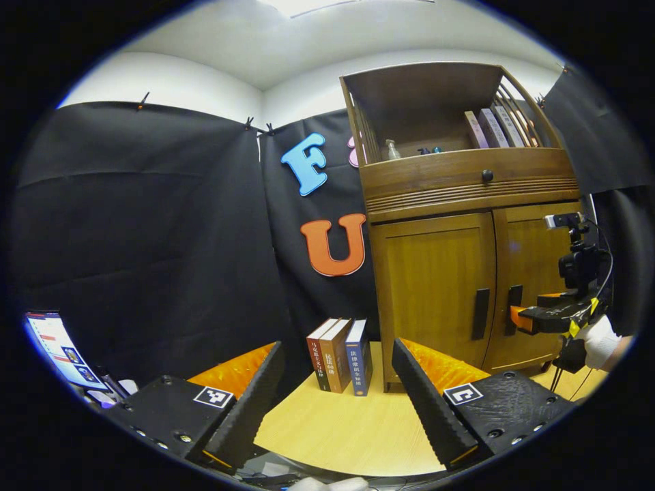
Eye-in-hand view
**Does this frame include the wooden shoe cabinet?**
Yes

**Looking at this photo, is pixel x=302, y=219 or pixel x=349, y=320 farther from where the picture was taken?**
pixel x=302, y=219

